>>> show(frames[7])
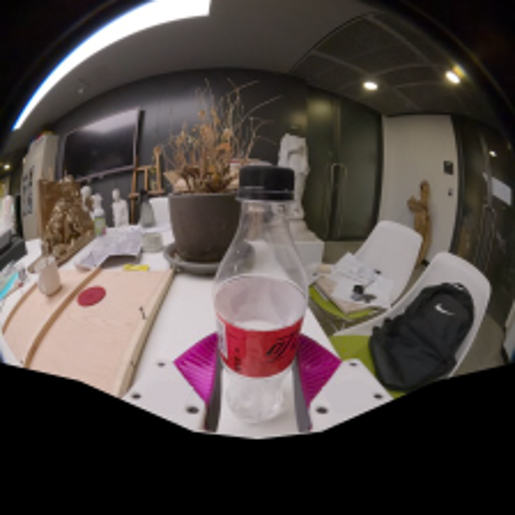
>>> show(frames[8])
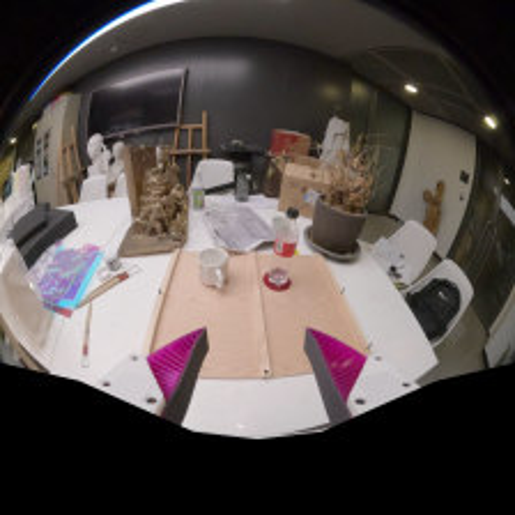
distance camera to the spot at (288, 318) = 0.523 m
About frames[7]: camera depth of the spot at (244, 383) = 0.127 m
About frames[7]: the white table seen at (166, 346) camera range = 0.270 m
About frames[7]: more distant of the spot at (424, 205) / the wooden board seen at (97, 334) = The spot at (424, 205)
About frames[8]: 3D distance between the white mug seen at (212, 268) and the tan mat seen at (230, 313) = 0.132 m
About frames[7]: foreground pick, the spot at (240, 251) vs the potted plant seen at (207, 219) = The spot at (240, 251)
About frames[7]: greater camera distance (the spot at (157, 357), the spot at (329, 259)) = The spot at (329, 259)
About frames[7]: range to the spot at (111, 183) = 2.010 m
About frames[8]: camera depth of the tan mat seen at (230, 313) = 0.514 m
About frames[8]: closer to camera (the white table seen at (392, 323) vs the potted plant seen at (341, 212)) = The white table
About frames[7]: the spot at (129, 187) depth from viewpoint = 2.117 m
